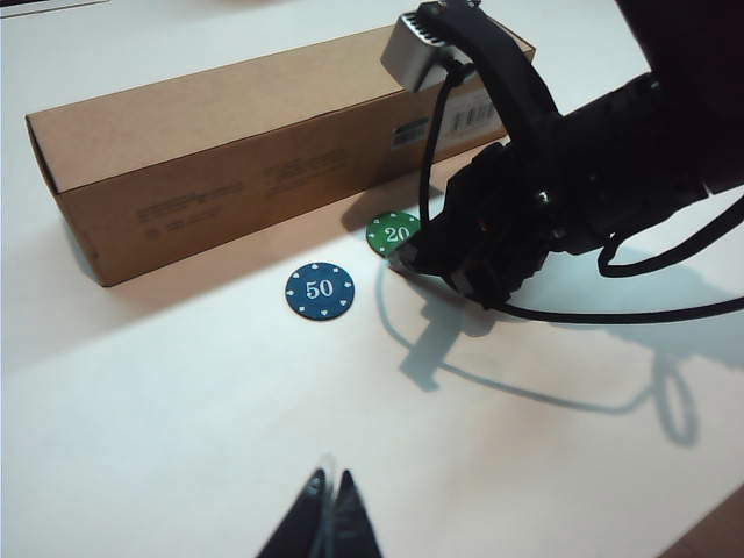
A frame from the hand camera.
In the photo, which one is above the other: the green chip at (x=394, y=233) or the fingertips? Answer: The green chip at (x=394, y=233)
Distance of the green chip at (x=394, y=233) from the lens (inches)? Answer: Approximately 12.8 in
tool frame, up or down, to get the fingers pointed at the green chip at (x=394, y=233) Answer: Down
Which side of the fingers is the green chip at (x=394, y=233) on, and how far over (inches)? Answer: Right by 0.6 in
